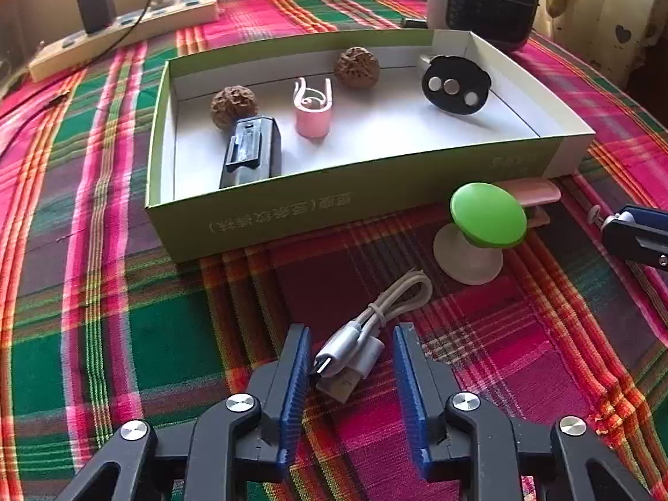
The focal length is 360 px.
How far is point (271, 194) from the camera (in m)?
0.132
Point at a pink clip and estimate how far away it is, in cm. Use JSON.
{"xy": [313, 110], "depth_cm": 18.7}
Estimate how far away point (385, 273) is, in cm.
15.0
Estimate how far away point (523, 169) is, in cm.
17.5
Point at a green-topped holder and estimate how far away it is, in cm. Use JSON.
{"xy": [487, 214], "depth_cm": 13.4}
